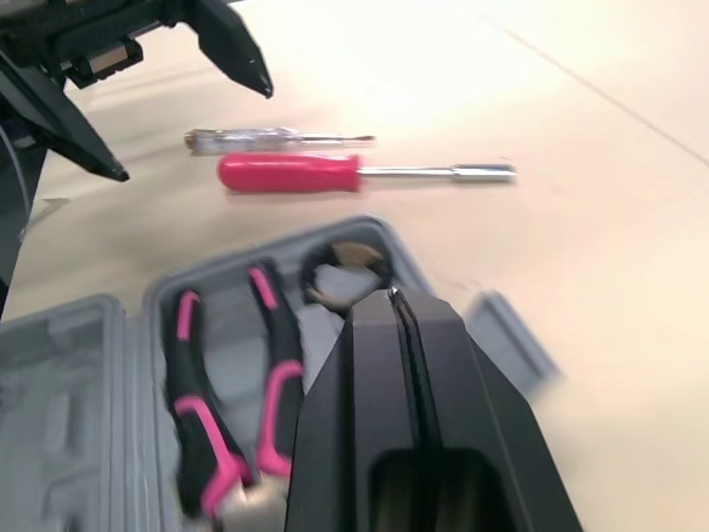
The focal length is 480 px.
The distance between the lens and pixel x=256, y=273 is 8.9 inches.
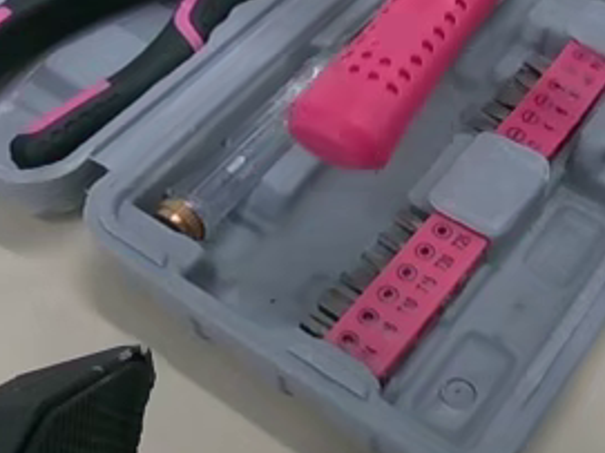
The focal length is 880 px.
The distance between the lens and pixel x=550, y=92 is 9.5 inches.
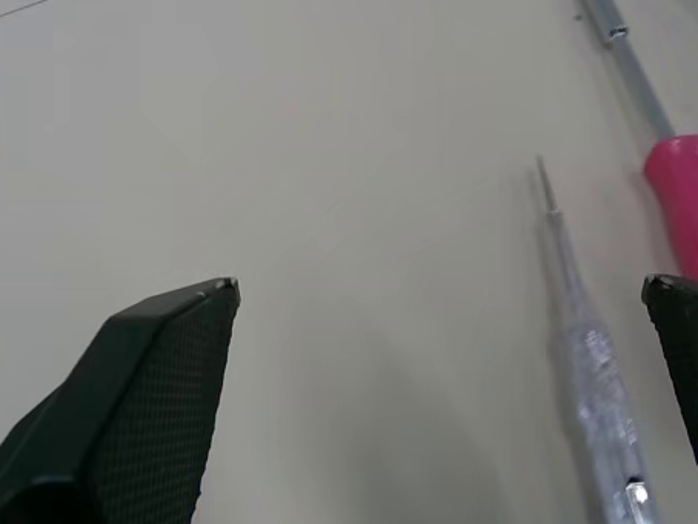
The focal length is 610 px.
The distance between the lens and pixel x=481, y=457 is 6.4 inches.
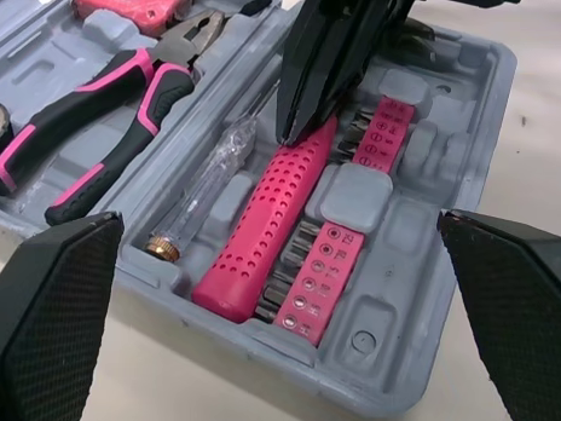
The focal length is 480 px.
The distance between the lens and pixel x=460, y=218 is 3.9 inches.
